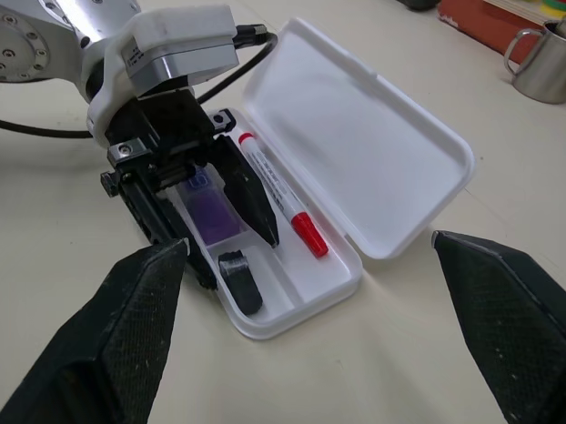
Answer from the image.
the red marker located at (276, 192) vs the spot at (464, 36) closest - The red marker located at (276, 192).
the spot at (370, 398) distance to camera - 18.8 cm.
the purple marker located at (209, 211) distance from lens - 24.8 cm.
estimated depth of the open pencil case located at (373, 154) - 22.8 cm.
the spot at (85, 75) distance from lens - 20.0 cm.
distance from camera to the spot at (69, 243) - 21.8 cm.
deeper of the spot at (208, 9) and the spot at (81, 150) - The spot at (81, 150).
